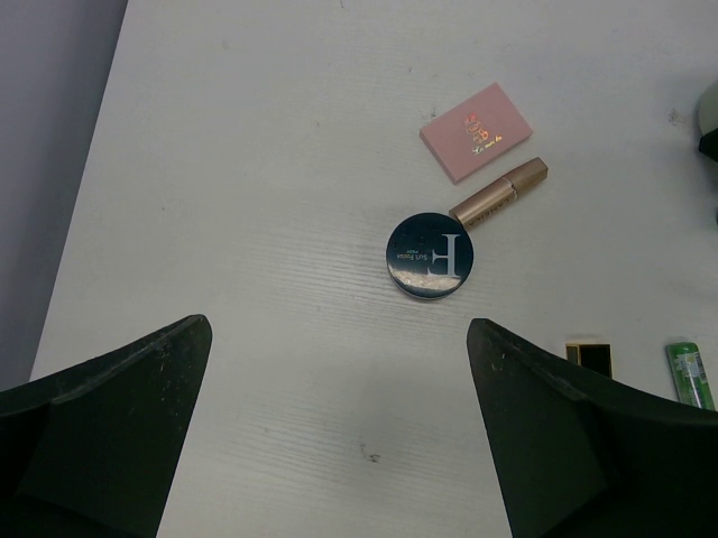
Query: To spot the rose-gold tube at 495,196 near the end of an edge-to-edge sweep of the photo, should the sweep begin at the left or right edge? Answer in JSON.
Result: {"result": "left"}
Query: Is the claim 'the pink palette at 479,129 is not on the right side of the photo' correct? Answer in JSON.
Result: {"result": "no"}
